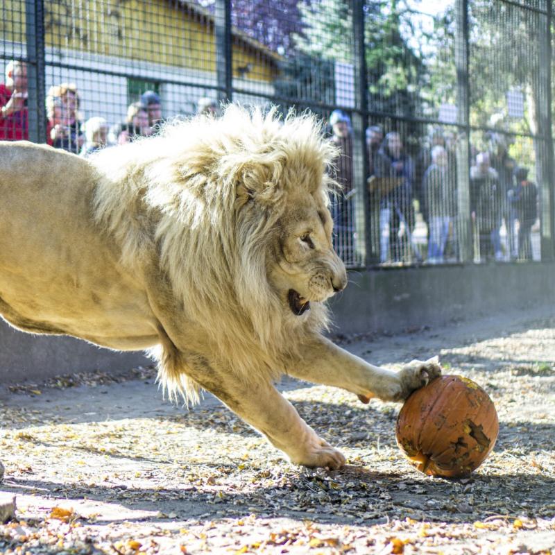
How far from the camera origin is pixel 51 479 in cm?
384

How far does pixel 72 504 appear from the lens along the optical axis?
333cm

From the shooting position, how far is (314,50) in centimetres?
934

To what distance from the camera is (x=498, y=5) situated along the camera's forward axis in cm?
1189

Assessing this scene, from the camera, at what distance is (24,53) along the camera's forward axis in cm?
680

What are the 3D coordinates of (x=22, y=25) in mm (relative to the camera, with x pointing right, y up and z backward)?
(-2203, 2179, -6762)

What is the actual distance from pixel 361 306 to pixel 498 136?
430 cm

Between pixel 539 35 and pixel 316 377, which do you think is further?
pixel 539 35

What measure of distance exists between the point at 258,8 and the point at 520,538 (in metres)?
7.15

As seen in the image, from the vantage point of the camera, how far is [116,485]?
3.73 metres

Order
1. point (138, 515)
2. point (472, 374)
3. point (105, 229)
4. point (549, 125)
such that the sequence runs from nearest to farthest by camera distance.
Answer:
point (138, 515), point (105, 229), point (472, 374), point (549, 125)

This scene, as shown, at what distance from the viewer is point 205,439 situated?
4828mm

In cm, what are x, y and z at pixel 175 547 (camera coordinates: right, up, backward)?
(-35, -93, -269)

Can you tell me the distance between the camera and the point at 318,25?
9172mm

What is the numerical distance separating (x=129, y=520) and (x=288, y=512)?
639 millimetres

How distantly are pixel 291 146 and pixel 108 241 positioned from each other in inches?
39.5

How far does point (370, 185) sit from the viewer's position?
963 cm

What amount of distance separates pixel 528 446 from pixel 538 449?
0.07 m

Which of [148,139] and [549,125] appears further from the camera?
[549,125]

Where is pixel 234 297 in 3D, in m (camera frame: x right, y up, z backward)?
(-0.20, -0.10, -3.69)

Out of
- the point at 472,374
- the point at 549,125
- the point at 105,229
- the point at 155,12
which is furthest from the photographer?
the point at 549,125

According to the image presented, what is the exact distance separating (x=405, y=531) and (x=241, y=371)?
1.18 m

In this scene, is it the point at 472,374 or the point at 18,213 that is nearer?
the point at 18,213
